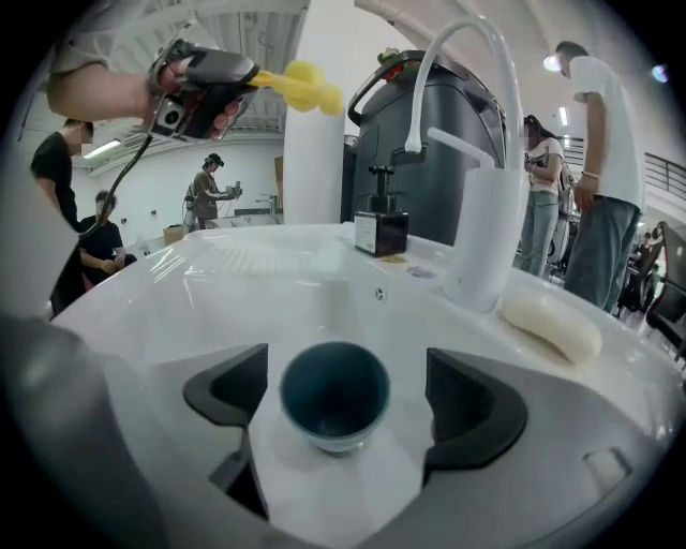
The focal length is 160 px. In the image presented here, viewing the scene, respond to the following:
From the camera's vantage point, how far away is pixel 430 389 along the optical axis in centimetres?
6.6

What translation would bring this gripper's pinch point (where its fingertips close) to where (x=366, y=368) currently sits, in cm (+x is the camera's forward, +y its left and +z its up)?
(3.1, -2.6, -4.1)

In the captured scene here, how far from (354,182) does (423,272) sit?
0.62m

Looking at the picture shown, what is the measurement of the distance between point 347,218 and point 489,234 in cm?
65.3

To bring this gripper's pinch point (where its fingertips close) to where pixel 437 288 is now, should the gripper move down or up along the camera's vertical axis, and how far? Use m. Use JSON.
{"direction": "up", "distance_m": 0.030}

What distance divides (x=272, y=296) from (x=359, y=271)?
6.36 inches

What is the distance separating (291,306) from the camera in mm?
284

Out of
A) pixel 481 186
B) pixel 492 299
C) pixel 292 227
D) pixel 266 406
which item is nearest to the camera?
pixel 481 186

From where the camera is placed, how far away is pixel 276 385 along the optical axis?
0.702 ft

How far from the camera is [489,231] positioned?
0.329ft

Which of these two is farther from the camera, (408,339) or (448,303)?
(408,339)

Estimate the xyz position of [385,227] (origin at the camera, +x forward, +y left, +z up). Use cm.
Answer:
(25.0, -6.3, 6.5)

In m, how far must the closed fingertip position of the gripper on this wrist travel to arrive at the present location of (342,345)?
0.04

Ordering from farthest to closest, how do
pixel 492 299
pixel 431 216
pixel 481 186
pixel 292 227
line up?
pixel 292 227 > pixel 431 216 > pixel 492 299 > pixel 481 186

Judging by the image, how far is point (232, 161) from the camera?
296.1 cm

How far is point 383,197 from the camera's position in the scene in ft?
0.81

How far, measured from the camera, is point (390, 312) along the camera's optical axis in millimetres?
202

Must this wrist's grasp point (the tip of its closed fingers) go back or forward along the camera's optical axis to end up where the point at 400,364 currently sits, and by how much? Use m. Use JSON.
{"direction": "forward", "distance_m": 0.069}

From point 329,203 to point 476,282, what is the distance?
0.66m

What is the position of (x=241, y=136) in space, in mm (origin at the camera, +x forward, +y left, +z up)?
(2825, 2512, 3175)

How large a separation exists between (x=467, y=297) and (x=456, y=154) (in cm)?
35.9

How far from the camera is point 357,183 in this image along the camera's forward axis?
24.11 inches

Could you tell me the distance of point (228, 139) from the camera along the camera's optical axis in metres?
2.74

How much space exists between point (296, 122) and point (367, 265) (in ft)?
2.16

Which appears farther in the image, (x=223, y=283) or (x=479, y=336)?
(x=223, y=283)

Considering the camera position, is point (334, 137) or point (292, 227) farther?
point (334, 137)

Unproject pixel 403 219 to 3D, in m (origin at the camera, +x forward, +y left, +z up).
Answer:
(0.260, -0.098, 0.084)
